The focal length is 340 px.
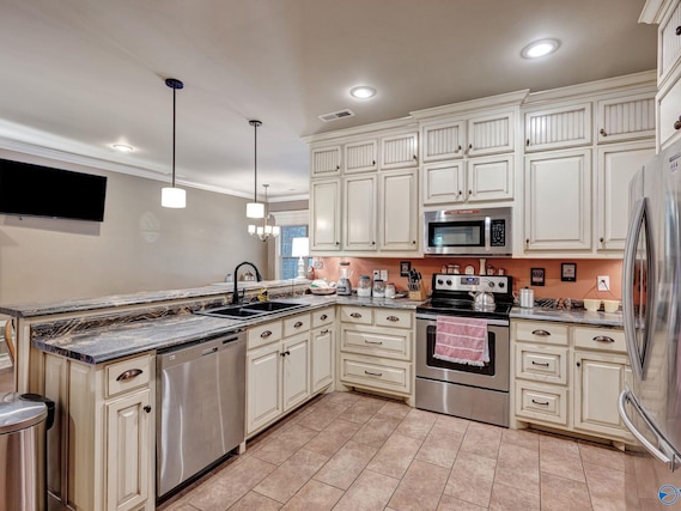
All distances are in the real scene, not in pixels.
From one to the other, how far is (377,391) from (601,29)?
3146 millimetres

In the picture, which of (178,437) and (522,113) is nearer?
(178,437)

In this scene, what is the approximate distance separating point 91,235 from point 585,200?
5.83 m

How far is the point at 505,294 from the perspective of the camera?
3180mm

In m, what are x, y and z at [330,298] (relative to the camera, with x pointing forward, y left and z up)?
(3.57, 0.09, -0.45)

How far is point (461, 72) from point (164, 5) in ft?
6.33

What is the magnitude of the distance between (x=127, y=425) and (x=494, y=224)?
292 centimetres

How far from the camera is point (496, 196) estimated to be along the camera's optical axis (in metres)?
2.95

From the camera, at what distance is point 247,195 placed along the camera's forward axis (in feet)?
24.5

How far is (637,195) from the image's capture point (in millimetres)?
1453

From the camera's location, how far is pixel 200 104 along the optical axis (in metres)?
3.05

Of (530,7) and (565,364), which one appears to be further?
(565,364)

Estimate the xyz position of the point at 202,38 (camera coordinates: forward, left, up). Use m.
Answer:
(2.11, 0.84, 1.32)

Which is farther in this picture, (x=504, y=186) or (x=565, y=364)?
(x=504, y=186)

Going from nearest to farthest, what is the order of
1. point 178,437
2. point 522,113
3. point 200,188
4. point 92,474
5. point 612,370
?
point 92,474 → point 178,437 → point 612,370 → point 522,113 → point 200,188

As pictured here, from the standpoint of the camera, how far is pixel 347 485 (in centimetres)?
203

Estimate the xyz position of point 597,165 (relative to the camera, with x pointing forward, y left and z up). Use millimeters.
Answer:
(2637, -2027, 706)

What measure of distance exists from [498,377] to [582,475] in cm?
76

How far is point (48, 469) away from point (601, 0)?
373 cm

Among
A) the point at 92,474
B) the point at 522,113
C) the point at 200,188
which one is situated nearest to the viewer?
the point at 92,474

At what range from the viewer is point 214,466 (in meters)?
2.23

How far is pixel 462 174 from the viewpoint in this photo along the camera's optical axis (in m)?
3.10

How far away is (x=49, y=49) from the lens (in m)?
2.26
